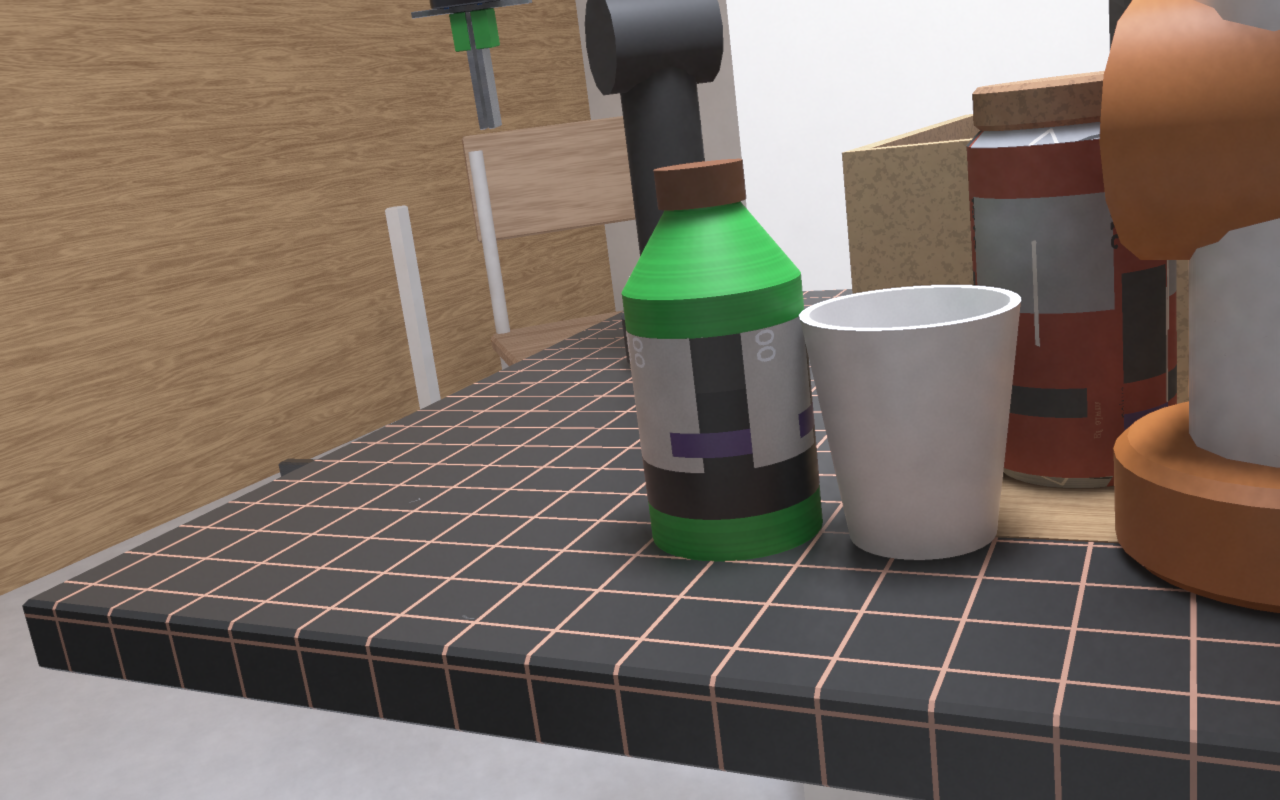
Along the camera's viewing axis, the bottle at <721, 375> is 0.37 m out.
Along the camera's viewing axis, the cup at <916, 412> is 0.35 m out.
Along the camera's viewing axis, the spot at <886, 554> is 0.37 m out.
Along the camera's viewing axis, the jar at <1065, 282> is 0.38 m out.
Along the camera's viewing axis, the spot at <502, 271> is 4.08 m out.
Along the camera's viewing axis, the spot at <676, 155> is 0.64 m out.
